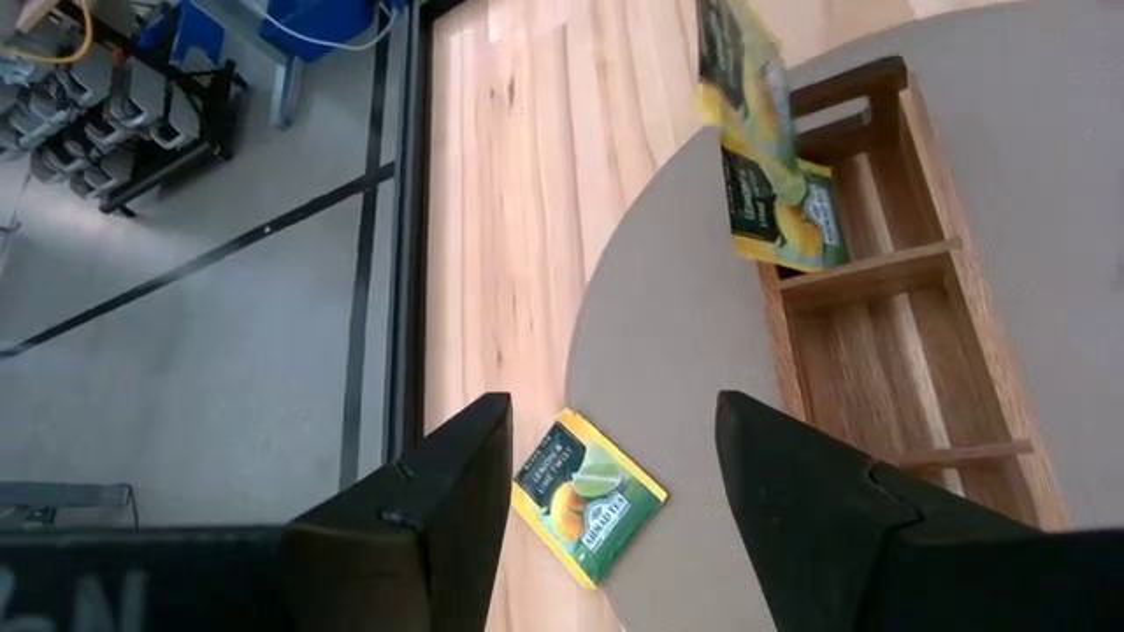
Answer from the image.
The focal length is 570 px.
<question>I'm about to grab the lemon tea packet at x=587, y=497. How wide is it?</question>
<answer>Best guess: 0.074 meters.</answer>
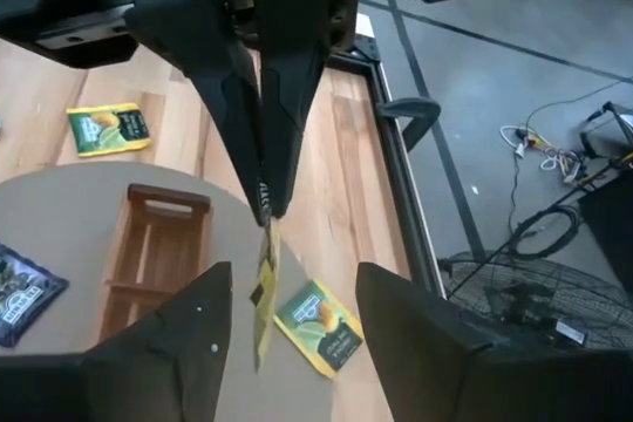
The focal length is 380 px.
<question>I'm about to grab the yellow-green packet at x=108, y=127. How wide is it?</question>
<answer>Best guess: 0.075 meters.</answer>
